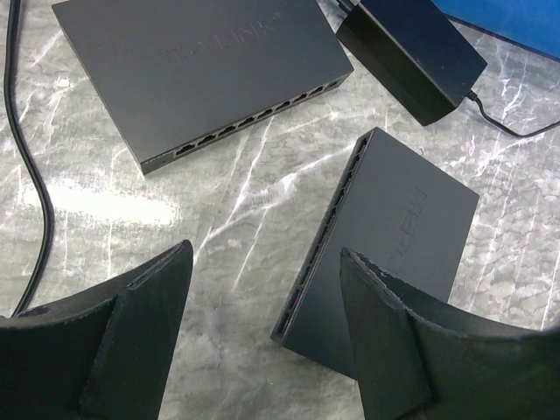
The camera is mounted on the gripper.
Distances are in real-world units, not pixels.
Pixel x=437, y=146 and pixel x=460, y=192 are 5.1 cm apart.
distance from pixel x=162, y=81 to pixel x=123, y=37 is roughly 3.3 cm
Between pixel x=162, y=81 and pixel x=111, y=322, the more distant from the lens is pixel x=162, y=81.
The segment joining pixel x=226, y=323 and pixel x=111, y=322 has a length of 14.1 cm.
